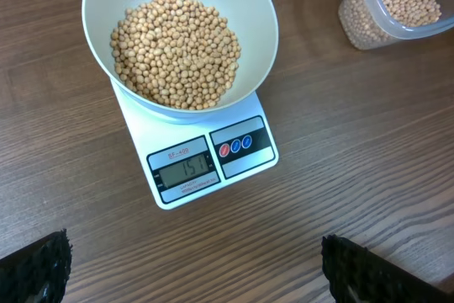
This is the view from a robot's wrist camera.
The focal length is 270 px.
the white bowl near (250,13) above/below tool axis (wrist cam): 3 inches up.
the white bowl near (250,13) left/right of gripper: Right.
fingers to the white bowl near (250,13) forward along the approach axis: 9 inches.
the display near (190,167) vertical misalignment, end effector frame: 3 inches down.
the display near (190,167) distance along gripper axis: 7 inches.
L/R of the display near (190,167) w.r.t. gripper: Left.
